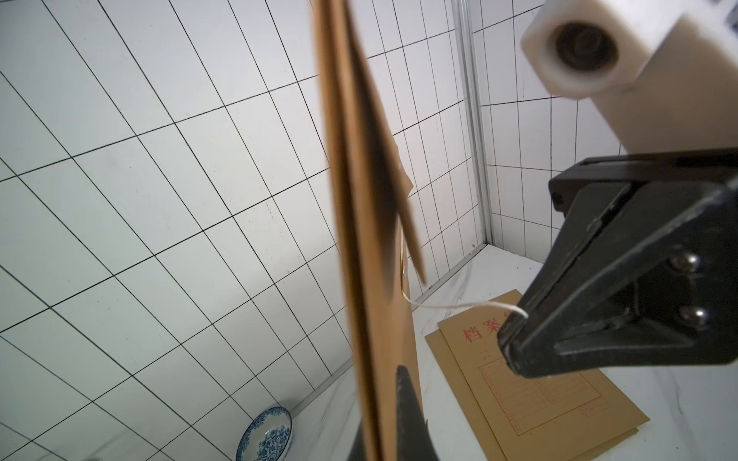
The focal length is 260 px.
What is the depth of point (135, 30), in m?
0.352
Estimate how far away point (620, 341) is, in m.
0.099
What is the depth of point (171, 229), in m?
0.429
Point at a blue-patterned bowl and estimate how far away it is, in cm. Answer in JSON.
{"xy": [267, 436], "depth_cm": 56.5}
